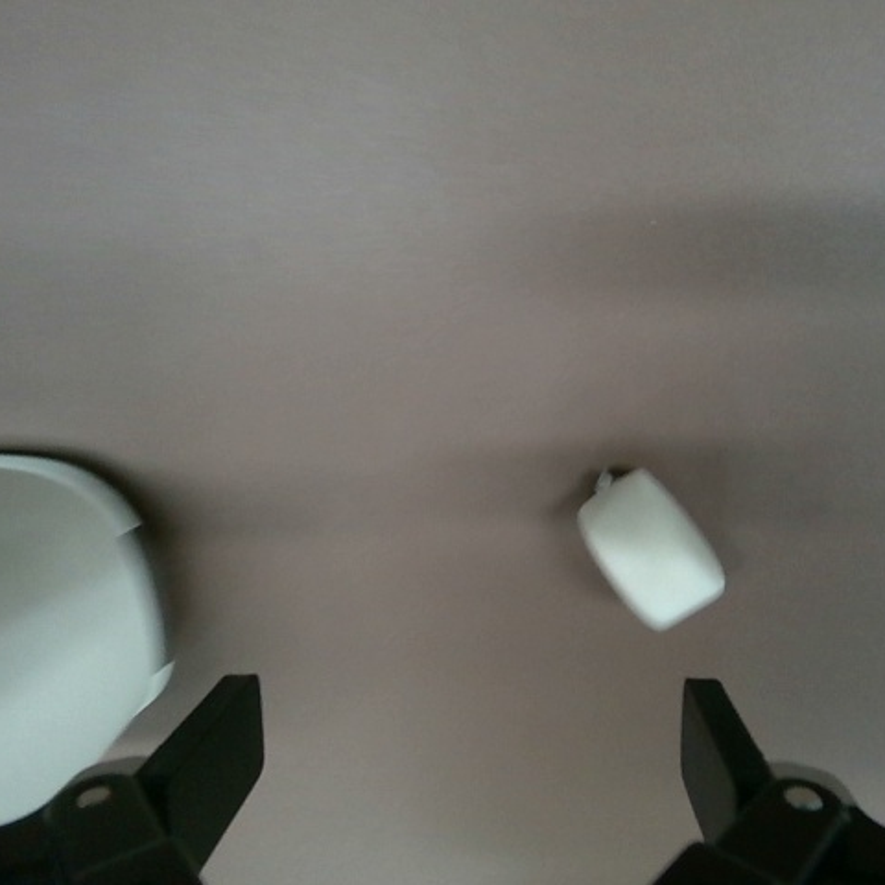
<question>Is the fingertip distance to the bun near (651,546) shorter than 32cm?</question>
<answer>Yep</answer>
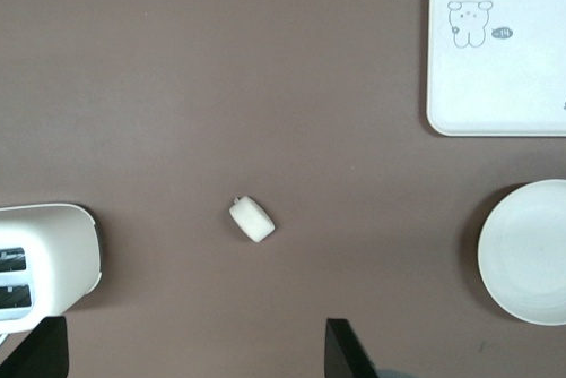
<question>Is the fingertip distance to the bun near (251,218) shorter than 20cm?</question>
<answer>Nope</answer>
